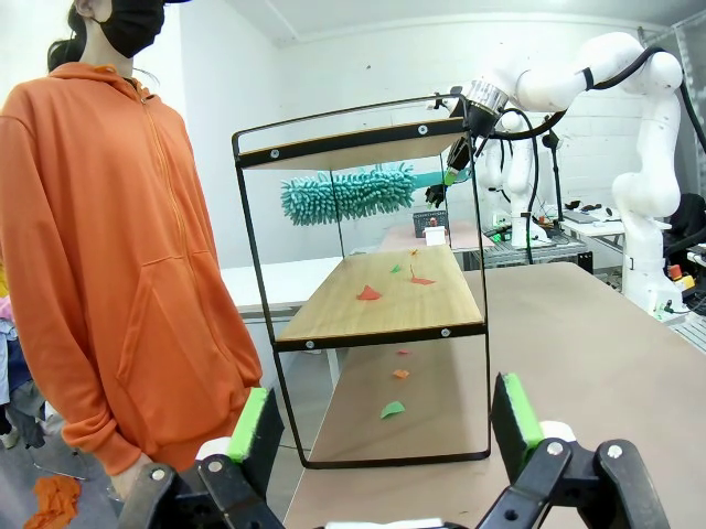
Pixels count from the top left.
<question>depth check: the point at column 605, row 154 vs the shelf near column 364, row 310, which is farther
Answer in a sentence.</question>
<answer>It would be the point at column 605, row 154.</answer>
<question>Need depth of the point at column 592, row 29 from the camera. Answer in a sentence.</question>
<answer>The point at column 592, row 29 sits about 9.6 ft away.</answer>
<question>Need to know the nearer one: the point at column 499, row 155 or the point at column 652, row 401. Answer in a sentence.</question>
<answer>The point at column 652, row 401 is closer to the camera.</answer>
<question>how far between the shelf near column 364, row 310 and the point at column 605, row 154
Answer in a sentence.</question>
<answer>My estimate is 12.9 ft.</answer>
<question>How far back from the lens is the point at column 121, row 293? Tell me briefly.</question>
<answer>Approximately 1.5 ft.</answer>
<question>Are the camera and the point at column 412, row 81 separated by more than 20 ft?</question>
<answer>no</answer>
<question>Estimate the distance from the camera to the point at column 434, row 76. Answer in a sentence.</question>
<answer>The camera is 10.7 ft from the point at column 434, row 76.</answer>
